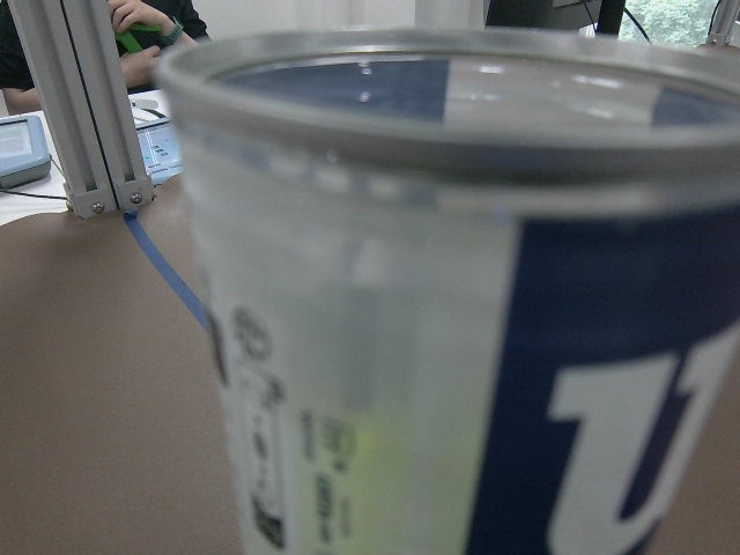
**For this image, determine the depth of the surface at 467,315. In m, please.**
It's 0.135 metres away.

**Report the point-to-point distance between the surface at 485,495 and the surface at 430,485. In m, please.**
They're about 0.019 metres apart.

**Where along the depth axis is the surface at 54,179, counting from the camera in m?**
Maybe 0.771 metres.

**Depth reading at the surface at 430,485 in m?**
0.136 metres from the camera.

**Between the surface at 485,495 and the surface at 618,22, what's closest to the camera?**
Closer: the surface at 485,495

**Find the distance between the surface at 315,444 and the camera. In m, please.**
Somewhere near 0.140 metres.

